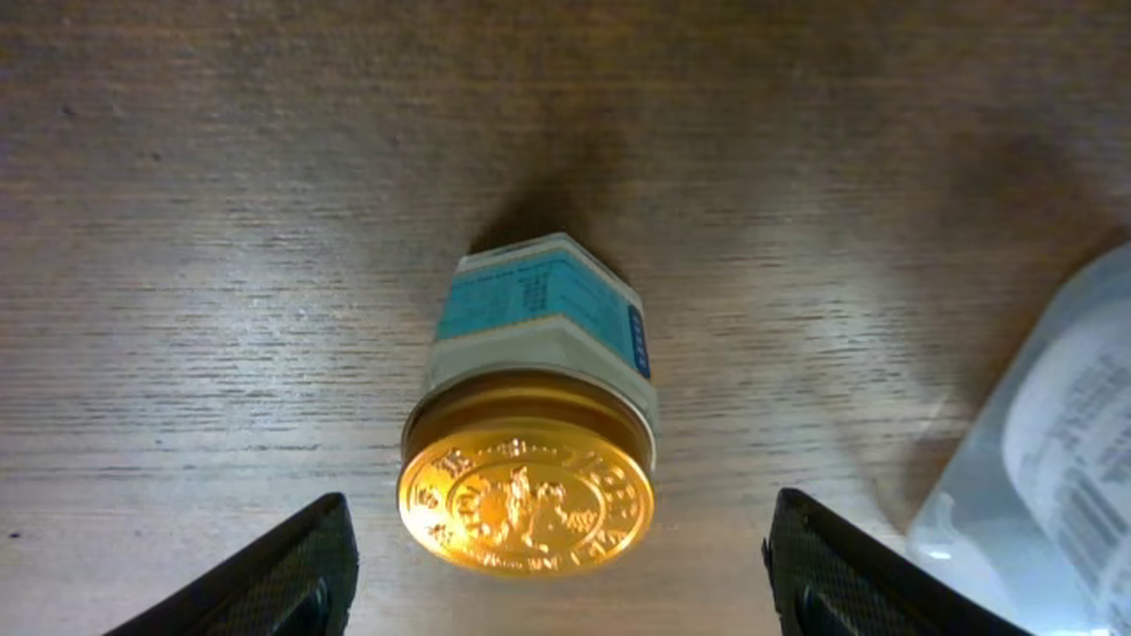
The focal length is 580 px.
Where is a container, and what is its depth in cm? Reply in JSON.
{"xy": [527, 440], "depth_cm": 7.9}
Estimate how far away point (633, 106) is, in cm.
10.4
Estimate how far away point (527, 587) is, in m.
0.19
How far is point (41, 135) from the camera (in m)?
0.11
